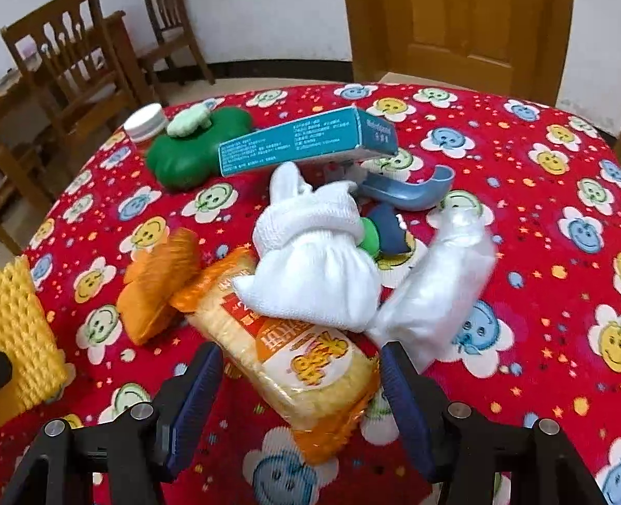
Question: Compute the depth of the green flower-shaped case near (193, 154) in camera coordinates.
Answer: Looks like 213 mm.

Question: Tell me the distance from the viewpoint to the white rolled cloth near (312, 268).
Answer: Depth: 105 mm.

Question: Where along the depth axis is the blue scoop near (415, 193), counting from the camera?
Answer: Roughly 162 mm from the viewpoint.

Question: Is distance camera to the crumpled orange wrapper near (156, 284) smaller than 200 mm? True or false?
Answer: true

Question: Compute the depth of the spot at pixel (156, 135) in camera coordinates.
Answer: 249 mm.

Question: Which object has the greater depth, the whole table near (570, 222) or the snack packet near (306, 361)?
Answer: The whole table is the farther one.

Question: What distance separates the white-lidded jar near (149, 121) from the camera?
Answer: Maybe 237 mm.

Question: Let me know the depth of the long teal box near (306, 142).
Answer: Somewhere near 138 mm.

